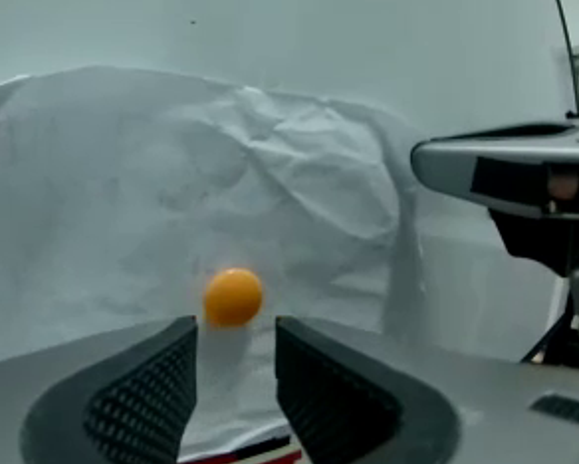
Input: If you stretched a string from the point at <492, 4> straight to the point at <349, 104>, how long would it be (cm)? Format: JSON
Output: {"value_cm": 25.2}
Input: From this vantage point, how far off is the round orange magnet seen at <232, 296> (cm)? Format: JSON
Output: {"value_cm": 14.4}
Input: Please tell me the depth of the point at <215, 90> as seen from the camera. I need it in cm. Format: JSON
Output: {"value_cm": 12.5}
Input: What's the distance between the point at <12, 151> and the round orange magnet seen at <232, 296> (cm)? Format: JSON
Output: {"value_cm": 11.8}
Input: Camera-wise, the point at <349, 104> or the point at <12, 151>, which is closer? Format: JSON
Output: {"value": "point at <12, 151>"}
